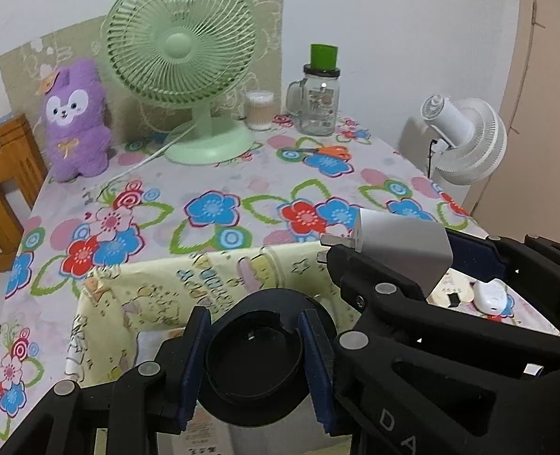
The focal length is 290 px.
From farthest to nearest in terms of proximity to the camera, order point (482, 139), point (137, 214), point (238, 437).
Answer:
point (482, 139)
point (137, 214)
point (238, 437)

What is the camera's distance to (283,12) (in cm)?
49.9

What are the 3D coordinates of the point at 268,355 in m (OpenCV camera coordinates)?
(-0.004, 0.051, 0.108)

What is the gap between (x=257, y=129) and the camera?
1.917ft

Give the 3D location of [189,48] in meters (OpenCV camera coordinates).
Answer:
(-0.108, -0.230, 0.303)

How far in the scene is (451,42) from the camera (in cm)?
68.7

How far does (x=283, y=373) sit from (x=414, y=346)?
53 mm

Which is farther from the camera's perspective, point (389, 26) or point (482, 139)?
point (482, 139)

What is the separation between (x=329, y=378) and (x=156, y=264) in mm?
160

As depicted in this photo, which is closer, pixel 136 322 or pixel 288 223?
pixel 136 322

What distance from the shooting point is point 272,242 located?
0.35 metres

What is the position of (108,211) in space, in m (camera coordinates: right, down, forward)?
(-0.254, -0.026, 0.374)

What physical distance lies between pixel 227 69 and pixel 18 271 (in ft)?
1.36

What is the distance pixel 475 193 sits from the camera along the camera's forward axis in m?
1.21

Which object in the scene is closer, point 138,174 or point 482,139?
point 138,174

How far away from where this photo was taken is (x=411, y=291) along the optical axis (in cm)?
8.5

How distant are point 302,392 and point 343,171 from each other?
423 millimetres

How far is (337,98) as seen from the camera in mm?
534

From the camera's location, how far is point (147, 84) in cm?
33.4

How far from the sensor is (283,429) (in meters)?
0.19

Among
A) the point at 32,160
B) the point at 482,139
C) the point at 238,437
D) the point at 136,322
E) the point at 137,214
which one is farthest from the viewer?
the point at 482,139

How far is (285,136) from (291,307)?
1.628 feet

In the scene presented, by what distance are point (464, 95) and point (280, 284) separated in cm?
111.0
